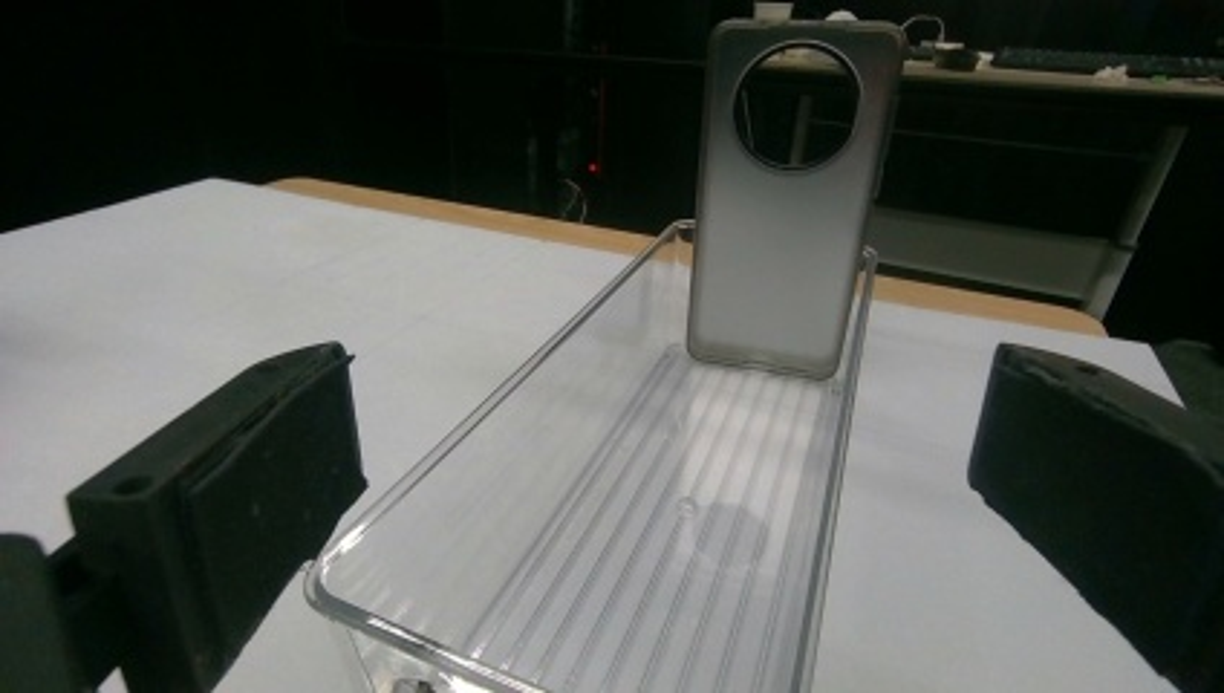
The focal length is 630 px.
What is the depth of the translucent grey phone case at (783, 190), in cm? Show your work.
Real size ≈ 7.6 cm
Opposite edges: (702, 178), (867, 203)
Size in pixels = √((867 - 702)² + (203 - 178)²) = 167 px
Depth = focal length × real size / size in pixels = 630 × 7.6 / 167 = 28.7 cm
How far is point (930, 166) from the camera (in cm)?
156.0
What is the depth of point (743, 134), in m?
0.29
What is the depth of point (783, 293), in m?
0.31
